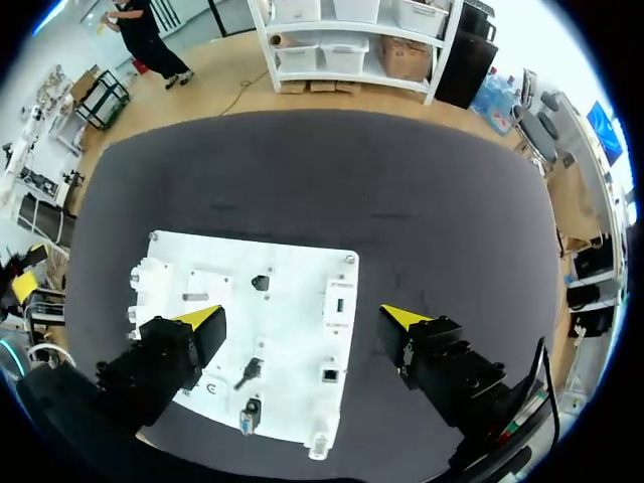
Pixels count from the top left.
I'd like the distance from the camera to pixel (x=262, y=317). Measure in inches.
8.6 in.

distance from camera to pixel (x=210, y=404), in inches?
7.5 in.

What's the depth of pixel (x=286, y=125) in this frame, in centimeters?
29.7 cm.

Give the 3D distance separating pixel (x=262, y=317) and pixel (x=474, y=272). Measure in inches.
10.6 in.

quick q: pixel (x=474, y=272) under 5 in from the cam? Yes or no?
No.

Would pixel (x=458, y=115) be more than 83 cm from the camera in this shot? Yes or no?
Yes.

